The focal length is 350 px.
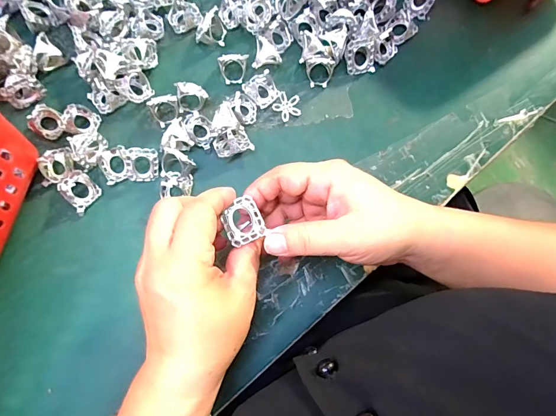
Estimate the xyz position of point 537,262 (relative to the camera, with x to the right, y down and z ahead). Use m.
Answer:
(0.178, 0.037, 0.243)

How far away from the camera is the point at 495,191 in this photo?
1.040 meters

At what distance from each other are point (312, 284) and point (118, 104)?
0.235 meters

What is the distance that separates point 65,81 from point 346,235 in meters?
0.301

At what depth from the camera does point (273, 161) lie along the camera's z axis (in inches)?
12.47

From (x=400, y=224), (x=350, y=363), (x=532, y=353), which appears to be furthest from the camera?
(x=400, y=224)

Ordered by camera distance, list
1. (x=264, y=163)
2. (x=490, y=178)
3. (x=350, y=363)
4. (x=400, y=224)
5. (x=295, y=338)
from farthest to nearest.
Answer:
1. (x=490, y=178)
2. (x=264, y=163)
3. (x=295, y=338)
4. (x=400, y=224)
5. (x=350, y=363)

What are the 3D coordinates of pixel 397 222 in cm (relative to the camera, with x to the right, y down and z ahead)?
(7.5, 0.9, 22.3)

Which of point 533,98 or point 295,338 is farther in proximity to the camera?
point 533,98

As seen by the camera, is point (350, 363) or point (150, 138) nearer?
point (350, 363)

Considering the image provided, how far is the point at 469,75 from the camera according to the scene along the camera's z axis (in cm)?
34.1

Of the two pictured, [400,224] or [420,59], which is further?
[420,59]

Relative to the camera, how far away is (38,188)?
30.9 cm

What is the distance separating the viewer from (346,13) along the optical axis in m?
0.323

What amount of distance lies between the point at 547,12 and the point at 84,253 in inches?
19.35

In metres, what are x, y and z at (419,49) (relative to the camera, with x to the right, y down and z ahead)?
(0.138, -0.155, 0.346)

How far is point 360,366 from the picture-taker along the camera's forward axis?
18.4 centimetres

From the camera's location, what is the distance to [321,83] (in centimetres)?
33.2

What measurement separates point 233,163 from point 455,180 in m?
0.199

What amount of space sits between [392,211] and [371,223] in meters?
0.017

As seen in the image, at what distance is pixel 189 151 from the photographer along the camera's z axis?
31.6cm

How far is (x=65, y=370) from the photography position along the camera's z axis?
278 mm

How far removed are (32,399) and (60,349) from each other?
0.038m
